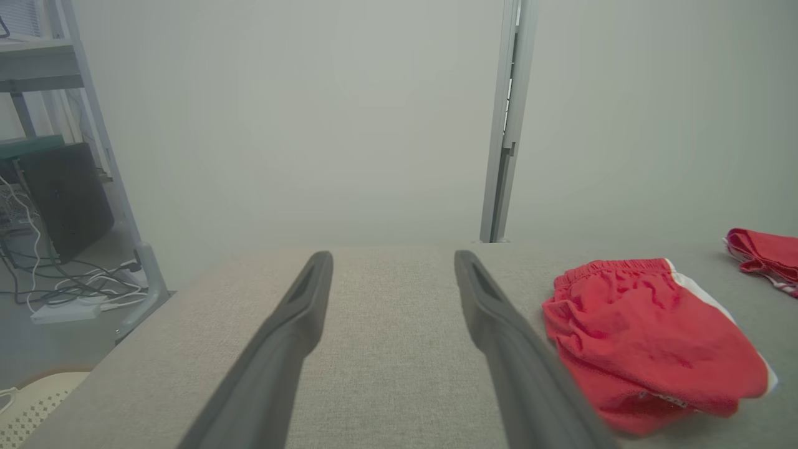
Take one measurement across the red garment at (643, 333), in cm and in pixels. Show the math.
True size ≈ 15.1 cm
Edge pixels: (594, 261), (696, 409)
Size in the image = √((696 − 594)² + (409 − 261)²) = 180 px
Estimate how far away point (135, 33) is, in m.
0.664
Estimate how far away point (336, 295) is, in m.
0.378
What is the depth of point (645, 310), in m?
0.241
